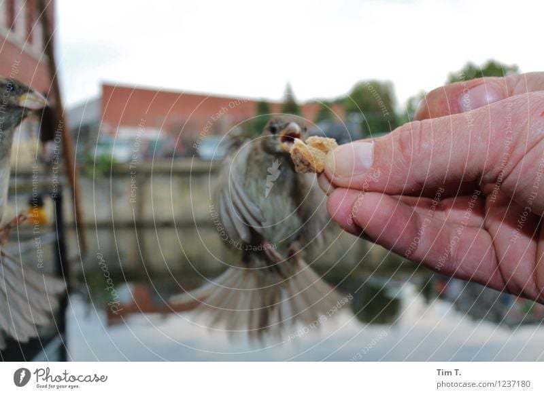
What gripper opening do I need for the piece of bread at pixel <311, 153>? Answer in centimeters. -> Something like 2.2 cm.
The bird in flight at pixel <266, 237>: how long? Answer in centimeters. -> Somewhere around 13.8 cm.
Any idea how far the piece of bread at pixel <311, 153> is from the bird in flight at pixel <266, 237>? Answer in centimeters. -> Around 7.7 cm, point to point.
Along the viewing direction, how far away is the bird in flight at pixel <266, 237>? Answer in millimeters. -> I'd say 467 mm.
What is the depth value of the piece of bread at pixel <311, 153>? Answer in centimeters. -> Depth: 41.4 cm.
